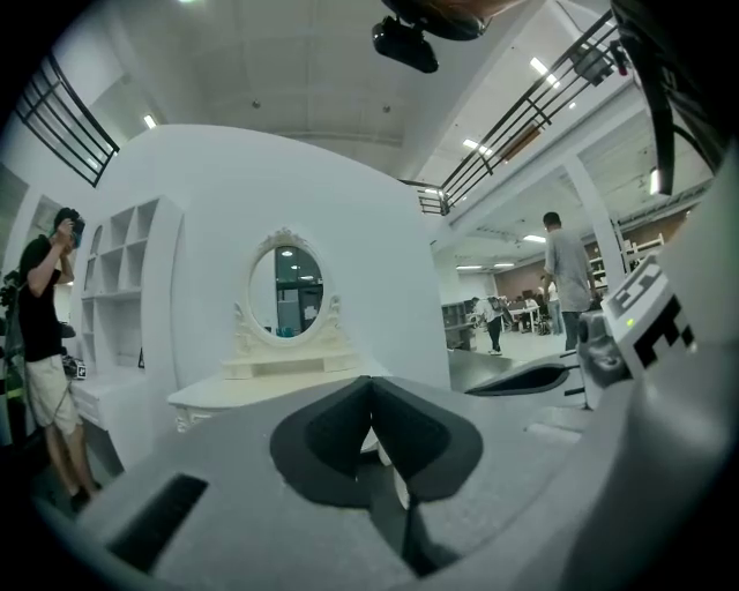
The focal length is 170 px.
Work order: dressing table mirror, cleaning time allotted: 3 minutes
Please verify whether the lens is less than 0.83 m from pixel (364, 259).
no
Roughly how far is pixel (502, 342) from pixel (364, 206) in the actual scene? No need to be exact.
roughly 4.37 m
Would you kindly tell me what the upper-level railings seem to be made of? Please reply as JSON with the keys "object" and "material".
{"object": "railing", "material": "metal"}
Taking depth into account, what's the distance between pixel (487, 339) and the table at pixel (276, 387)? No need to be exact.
Best guess: 5.12 m.
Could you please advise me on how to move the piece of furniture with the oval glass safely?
Please lift it by its sturdy base with a helper, keeping it upright and avoiding any pressure on the mirror glass or the carved frame.
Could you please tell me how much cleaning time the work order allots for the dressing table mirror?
The work order allots 3 minutes for cleaning the dressing table mirror.
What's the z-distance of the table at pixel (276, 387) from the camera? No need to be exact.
Close to 0.62 m.
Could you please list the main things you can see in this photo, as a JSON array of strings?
["gripper with black fingers", "vanity table", "oval mirror", "shelving unit", "railings", "ceiling lights", "people", "black-and-white marker"]
